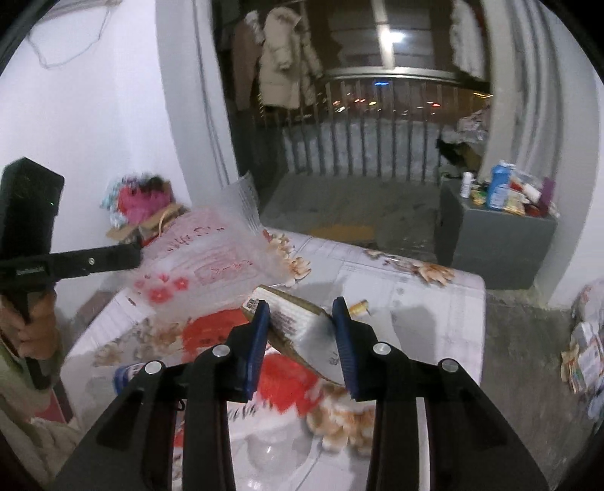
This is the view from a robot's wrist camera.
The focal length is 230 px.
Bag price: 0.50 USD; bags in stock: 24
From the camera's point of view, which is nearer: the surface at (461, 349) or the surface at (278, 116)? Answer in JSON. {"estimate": "surface at (461, 349)"}
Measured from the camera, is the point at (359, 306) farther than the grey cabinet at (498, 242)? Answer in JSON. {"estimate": false}
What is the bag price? 0.50 USD
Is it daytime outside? No, it is dark outside.
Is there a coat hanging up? Yes, a beige coat is hanging near the railing.
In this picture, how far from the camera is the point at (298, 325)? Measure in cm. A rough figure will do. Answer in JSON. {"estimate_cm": 10}
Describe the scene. A black gripper holds a small packet over a table with a pale, flower-patterned cover and a plastic bag on it. Behind the table is a balcony area with a railing and hanging clothes, and it is dark outside. A grey cabinet with bottles and other items on top stands to the right.
